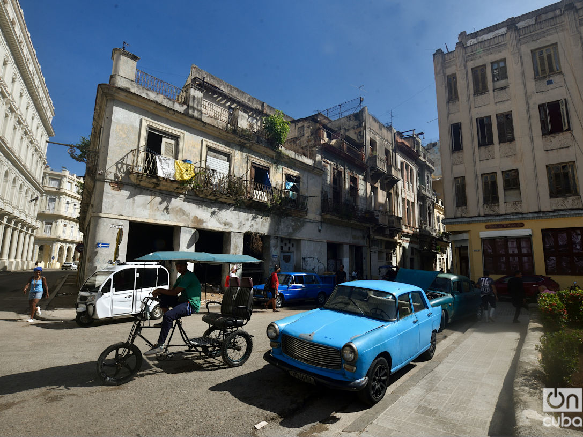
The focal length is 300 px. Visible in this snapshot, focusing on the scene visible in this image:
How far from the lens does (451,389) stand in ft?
15.7

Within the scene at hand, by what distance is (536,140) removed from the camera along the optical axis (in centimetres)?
1887

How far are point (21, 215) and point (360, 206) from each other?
4279 centimetres

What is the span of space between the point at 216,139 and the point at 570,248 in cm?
2082

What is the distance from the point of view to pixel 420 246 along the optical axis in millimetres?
33425

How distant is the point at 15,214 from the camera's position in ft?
119

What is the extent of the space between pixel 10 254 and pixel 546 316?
50604 mm

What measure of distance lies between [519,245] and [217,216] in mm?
18193

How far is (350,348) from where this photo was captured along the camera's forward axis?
4.00m

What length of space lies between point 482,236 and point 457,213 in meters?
2.16

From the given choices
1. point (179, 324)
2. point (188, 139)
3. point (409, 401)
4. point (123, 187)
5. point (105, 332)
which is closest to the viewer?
point (409, 401)

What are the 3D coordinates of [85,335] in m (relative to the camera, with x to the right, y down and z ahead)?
(-5.35, 3.04, 7.84)

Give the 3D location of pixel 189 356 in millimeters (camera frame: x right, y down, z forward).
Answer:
(-2071, 2796, 6164)

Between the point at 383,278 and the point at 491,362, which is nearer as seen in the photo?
the point at 491,362

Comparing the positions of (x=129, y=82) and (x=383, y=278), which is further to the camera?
(x=383, y=278)

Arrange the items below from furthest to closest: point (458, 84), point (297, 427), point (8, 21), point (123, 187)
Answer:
point (8, 21)
point (458, 84)
point (123, 187)
point (297, 427)

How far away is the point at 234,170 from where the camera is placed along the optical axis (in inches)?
687

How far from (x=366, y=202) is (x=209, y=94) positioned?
50.0 feet

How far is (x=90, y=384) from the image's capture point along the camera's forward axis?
4.52m

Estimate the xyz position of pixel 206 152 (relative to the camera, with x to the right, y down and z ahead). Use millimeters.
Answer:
(-4581, -3545, 16298)

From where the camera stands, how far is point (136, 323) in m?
4.99

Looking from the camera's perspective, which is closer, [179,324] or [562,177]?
[179,324]

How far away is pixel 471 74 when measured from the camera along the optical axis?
70.6 ft
